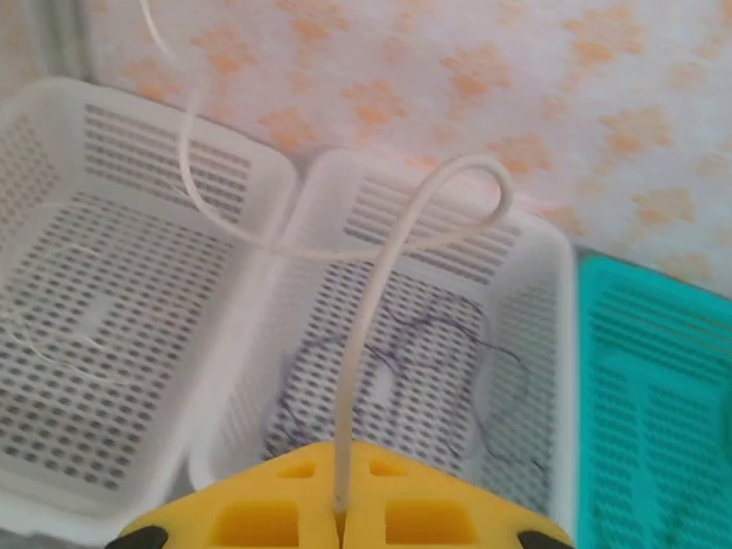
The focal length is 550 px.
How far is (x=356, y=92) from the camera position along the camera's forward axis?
0.492 meters

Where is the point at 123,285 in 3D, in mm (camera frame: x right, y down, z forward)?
(-227, 10, 500)

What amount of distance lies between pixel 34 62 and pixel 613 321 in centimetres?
61.8

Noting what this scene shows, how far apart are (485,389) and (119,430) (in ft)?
1.080

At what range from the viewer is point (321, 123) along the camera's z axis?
526mm

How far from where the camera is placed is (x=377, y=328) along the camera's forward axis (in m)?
0.547

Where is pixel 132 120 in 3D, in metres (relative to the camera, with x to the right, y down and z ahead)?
(-0.220, -0.144, 0.500)

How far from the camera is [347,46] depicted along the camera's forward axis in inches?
18.04

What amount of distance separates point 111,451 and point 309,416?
0.162 metres

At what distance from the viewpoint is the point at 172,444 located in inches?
13.42

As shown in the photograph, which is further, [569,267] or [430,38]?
[569,267]

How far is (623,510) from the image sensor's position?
0.515m

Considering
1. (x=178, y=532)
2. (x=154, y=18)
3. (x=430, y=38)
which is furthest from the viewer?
(x=154, y=18)

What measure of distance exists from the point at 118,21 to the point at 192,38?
7.1cm

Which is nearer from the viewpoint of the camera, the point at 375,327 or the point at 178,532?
the point at 178,532

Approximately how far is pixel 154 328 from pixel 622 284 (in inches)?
17.64

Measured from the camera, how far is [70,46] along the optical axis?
19.03 inches

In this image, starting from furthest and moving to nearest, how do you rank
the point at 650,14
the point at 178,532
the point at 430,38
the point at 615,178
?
the point at 615,178 > the point at 430,38 > the point at 650,14 > the point at 178,532

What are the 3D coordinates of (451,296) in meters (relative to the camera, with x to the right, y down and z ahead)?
(0.091, 0.024, 0.593)

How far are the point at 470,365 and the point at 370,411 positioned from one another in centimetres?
11.9

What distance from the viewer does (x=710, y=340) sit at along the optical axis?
57.9 centimetres

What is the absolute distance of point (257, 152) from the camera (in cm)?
50.5

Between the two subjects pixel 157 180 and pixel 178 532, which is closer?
pixel 178 532
